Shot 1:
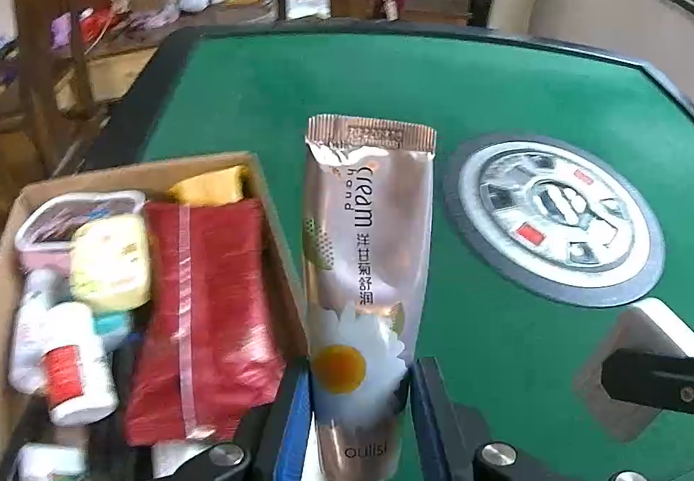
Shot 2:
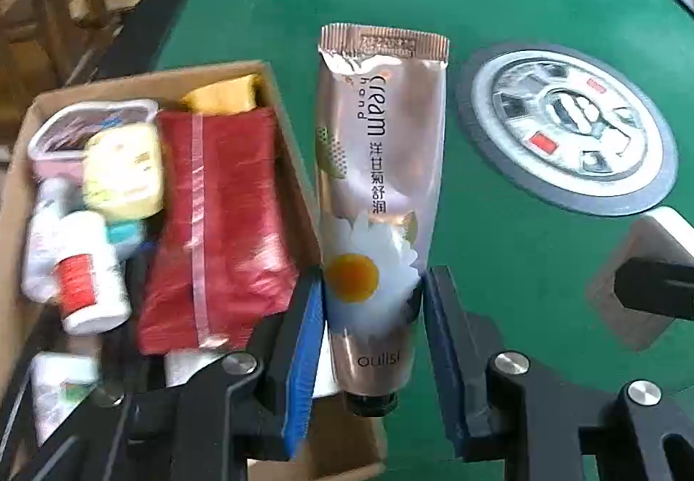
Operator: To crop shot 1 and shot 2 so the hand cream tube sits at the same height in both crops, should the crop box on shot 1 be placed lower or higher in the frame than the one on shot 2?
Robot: lower
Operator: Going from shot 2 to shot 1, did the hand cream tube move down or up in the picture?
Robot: down
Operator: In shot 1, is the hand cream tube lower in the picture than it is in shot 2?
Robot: yes
